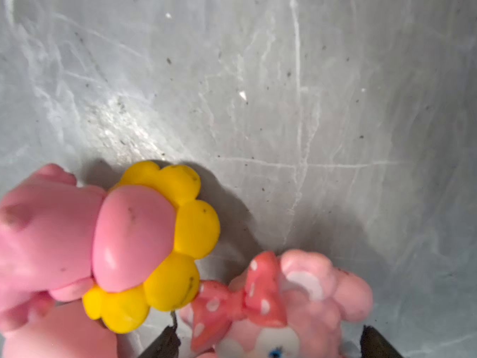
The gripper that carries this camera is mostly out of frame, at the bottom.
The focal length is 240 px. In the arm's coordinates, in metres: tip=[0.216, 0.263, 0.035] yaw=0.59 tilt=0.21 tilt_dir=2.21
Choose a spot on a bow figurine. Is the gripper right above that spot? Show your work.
Bow figurine: pixel (219, 306)
Spot straight below the gripper: (266, 340)
Error right in the picture ~ -0.014 m
Error up in the picture ~ 0.024 m
Picture right, in the arm's axes = (cos(yaw), sin(yaw)) = (cos(0.59), sin(0.59)) = (0.831, 0.556)
Picture up, in the arm's axes = (-sin(yaw), cos(yaw)) = (-0.556, 0.831)
Move = error right * picture right + error up * picture up = -0.014 * (0.831, 0.556) + 0.024 * (-0.556, 0.831) = (-0.025, 0.012) m
New position = tip + move = (0.216, 0.263) + (-0.025, 0.012) = (0.191, 0.275) m
Distance to move = sqrt((-0.025)**2 + 0.012**2) = 0.028 m
Lined up (within 0.02 m)? 0.028 >= 0.02, so no
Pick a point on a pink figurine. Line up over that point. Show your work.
Pink figurine: pixel (59, 355)
Spot straight below the gripper: (266, 340)
Error right in the picture ~ -0.085 m
Error up in the picture ~ -0.008 m
Picture right, in the arm's axes = (cos(yaw), sin(yaw)) = (cos(0.59), sin(0.59)) = (0.831, 0.556)
Picture up, in the arm's axes = (-sin(yaw), cos(yaw)) = (-0.556, 0.831)
Move = error right * picture right + error up * picture up = -0.085 * (0.831, 0.556) + (-0.008) * (-0.556, 0.831) = (-0.066, -0.054) m
New position = tip + move = (0.216, 0.263) + (-0.066, -0.054) = (0.150, 0.209) m
Distance to move = sqrt((-0.066)**2 + (-0.054)**2) = 0.085 m
Already lined up (within 0.02 m)? 0.085 >= 0.02, so no
